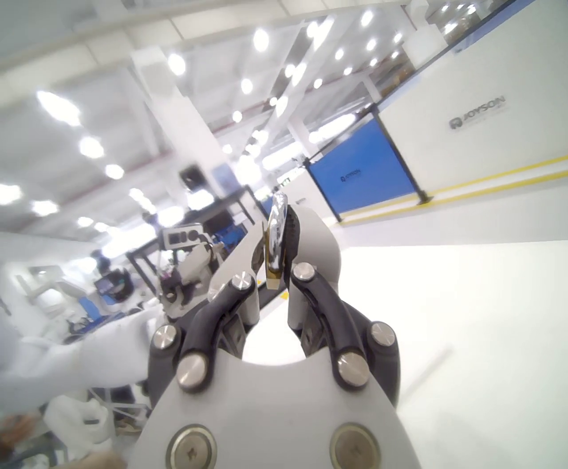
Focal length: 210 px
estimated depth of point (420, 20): 4.0 metres
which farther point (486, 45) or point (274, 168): point (274, 168)
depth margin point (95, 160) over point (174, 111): 0.9 metres
